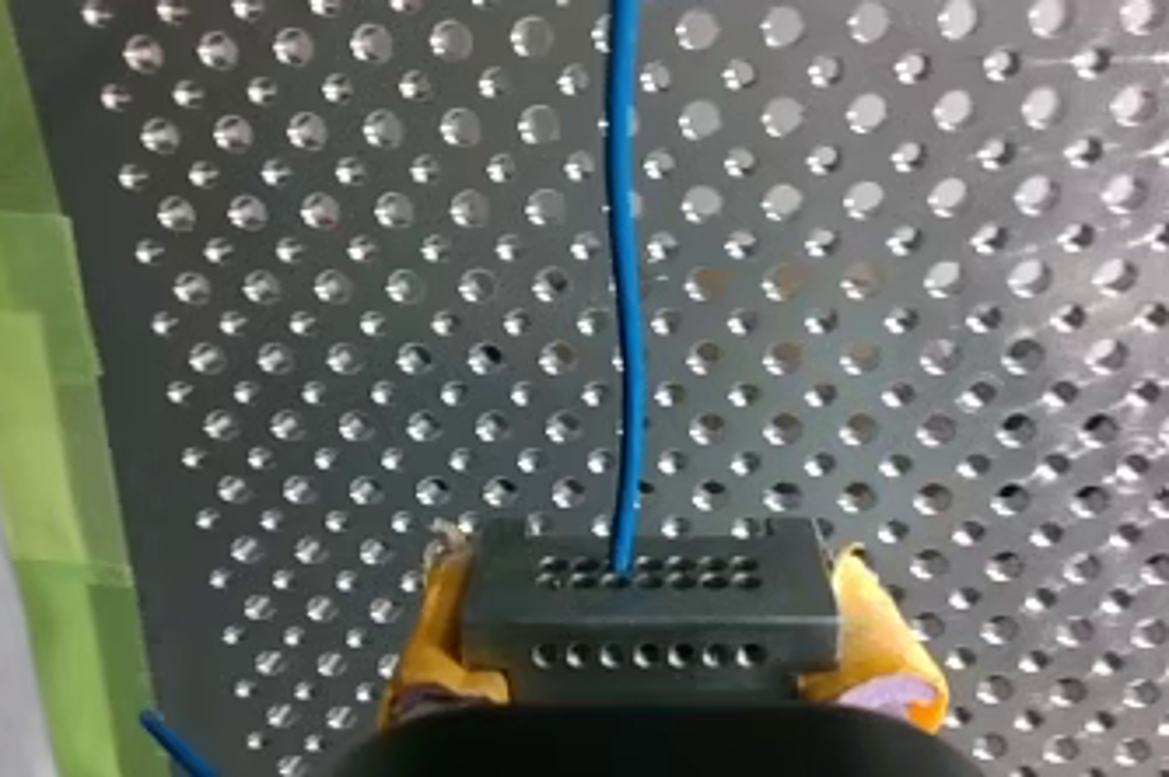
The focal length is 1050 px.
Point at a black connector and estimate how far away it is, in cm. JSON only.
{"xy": [649, 589], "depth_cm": 12.2}
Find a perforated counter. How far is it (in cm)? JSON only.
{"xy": [1111, 351], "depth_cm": 26.9}
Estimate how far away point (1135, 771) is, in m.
0.312
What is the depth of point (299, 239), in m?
0.280
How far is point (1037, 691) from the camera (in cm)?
30.6
